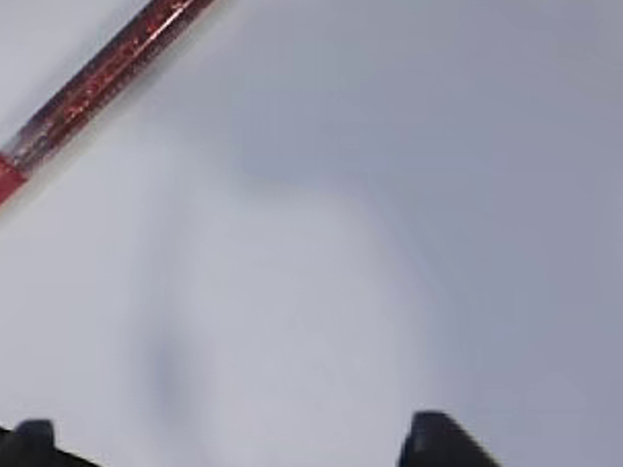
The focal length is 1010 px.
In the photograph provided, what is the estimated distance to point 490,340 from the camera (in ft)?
1.114

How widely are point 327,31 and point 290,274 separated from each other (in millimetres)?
82

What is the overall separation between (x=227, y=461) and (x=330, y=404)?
0.131ft

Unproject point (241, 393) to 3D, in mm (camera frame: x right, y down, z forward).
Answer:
(-24, 54, 339)

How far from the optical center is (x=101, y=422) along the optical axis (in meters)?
0.339

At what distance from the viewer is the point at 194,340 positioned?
13.33 inches

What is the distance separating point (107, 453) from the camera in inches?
13.34

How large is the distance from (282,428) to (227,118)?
0.348ft

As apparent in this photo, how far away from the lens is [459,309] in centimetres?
33.9

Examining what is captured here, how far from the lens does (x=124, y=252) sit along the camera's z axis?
0.338 meters

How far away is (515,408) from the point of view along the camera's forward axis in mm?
340

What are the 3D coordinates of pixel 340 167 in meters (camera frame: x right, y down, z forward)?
(0.009, -0.022, 0.338)

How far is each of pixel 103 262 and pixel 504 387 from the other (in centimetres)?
14.0

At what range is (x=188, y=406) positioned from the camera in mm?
339

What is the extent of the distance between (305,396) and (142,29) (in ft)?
0.435

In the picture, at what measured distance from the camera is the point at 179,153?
13.28 inches

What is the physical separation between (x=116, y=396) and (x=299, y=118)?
0.112m

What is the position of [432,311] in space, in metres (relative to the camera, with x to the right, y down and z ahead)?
(0.040, 0.026, 0.339)
